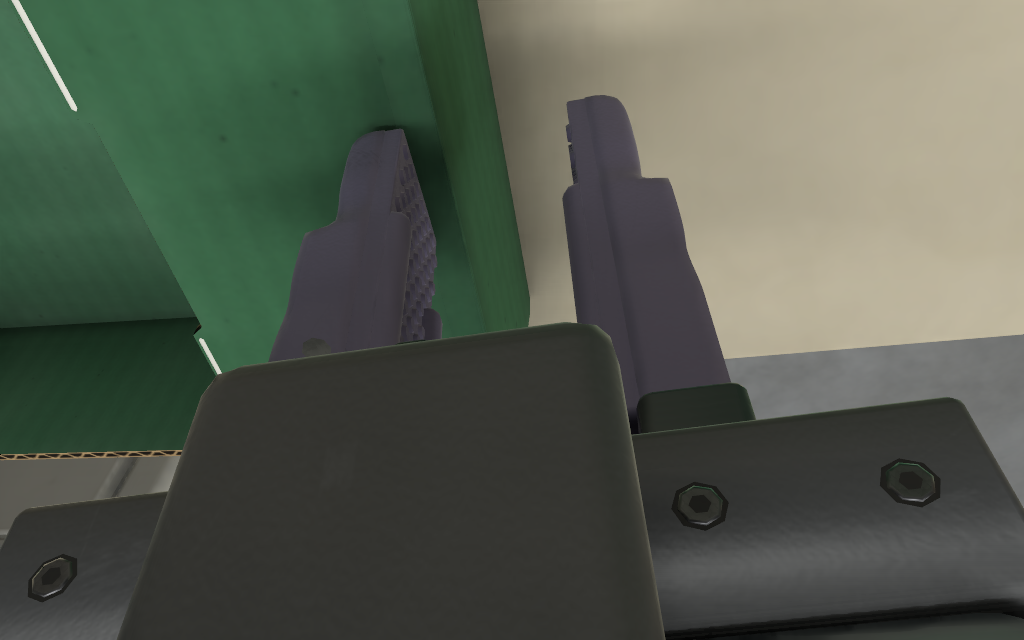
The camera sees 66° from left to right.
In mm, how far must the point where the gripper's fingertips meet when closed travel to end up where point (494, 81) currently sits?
62

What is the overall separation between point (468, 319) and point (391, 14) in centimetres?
7.0

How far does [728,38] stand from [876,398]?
1411 mm

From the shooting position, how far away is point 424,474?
49 millimetres

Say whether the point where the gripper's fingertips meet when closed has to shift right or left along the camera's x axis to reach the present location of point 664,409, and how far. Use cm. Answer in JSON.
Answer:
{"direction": "right", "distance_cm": 2.0}

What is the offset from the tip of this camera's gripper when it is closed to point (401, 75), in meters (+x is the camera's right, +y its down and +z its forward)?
(-0.017, -0.016, -0.013)

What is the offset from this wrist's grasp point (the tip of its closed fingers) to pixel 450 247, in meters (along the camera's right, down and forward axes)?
(-0.010, 0.013, 0.012)

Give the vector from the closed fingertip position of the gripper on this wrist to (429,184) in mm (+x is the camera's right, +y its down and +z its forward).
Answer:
(-14, 1, 2)

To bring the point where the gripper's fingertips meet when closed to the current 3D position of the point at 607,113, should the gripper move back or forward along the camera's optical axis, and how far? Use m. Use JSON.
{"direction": "back", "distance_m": 0.018}

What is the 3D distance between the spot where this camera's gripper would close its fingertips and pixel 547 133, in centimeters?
6.5

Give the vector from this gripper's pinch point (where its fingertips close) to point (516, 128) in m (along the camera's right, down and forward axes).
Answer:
(0.004, -0.024, 0.060)

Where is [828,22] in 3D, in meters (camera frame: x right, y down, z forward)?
(0.076, -0.072, 0.189)

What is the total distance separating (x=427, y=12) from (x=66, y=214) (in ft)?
0.532

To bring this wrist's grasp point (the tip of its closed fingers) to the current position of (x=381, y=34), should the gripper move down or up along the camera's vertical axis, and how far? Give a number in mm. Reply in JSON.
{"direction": "up", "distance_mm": 22}

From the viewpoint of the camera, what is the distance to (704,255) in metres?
0.236

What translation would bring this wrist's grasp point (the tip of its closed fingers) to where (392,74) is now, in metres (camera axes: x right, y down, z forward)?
(-0.019, -0.016, -0.013)

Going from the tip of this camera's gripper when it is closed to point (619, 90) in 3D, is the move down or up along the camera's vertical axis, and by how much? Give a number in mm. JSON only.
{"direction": "up", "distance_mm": 31}

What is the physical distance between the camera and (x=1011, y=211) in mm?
217

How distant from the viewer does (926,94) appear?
198 mm

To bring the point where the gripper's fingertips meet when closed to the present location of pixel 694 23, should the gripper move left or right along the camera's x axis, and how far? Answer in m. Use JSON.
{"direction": "right", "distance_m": 0.048}
